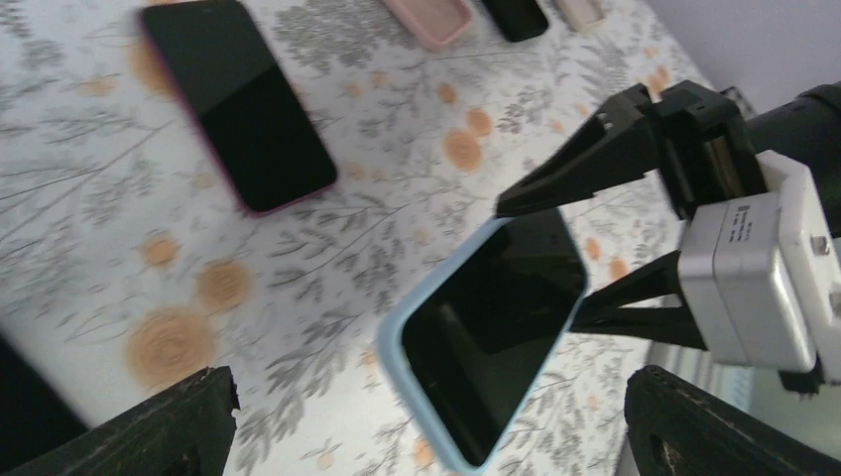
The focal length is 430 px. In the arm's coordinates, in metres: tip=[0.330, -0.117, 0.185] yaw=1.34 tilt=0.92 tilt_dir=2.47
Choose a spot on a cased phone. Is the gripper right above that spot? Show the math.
Cased phone: at (491, 332)
Spot straight below the gripper: (276, 398)
Offset right in the picture ≈ 0.070 m
Offset up in the picture ≈ 0.027 m
Picture right, in the arm's axes = (cos(yaw), sin(yaw)) = (cos(1.34), sin(1.34)) = (0.229, 0.973)
Picture up, in the arm's axes = (-sin(yaw), cos(yaw)) = (-0.973, 0.229)
Move = offset right × picture right + offset up × picture up = 0.070 × (0.229, 0.973) + 0.027 × (-0.973, 0.229) = (-0.010, 0.074) m
Target = tip + move = (0.330, -0.117) + (-0.010, 0.074) = (0.320, -0.043) m
Length of the move = √((-0.010)² + 0.074²) = 0.075 m
Lined up (within 0.02 m)? 0.075 ≥ 0.02, so no
